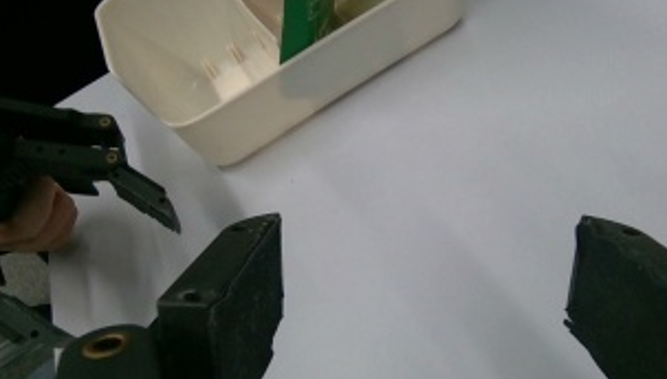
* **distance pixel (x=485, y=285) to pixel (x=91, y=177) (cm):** 20.6
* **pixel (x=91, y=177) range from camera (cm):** 26.0
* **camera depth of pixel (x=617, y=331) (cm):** 8.0
